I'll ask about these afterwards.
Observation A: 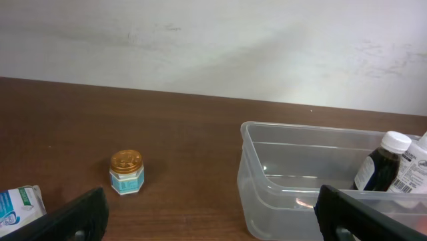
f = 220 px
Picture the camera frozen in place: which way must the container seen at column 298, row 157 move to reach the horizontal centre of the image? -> Left
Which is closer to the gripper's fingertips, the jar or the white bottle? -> The jar
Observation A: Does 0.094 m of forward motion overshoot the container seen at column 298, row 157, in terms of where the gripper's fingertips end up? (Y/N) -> N
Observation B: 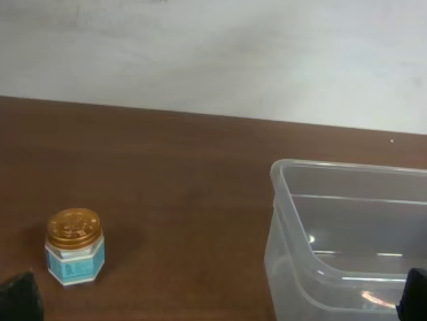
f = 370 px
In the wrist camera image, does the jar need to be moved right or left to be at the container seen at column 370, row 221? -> Right
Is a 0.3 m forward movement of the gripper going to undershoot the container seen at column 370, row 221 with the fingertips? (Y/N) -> N
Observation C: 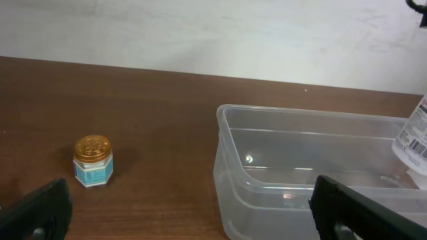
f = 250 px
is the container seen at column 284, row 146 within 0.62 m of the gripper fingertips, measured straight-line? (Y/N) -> Y
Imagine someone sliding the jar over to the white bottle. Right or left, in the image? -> Right
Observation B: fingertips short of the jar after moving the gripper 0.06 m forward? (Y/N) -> Y
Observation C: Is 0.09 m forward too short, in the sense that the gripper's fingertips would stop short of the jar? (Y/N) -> Y
